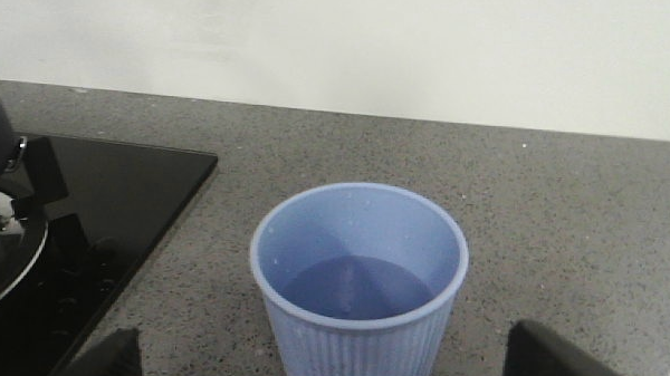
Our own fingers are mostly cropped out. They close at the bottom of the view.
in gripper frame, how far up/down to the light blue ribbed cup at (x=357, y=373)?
Shift 5.0 cm down.

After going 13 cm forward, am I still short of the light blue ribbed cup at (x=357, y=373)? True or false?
False.

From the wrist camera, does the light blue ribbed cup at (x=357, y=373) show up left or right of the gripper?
That's right.

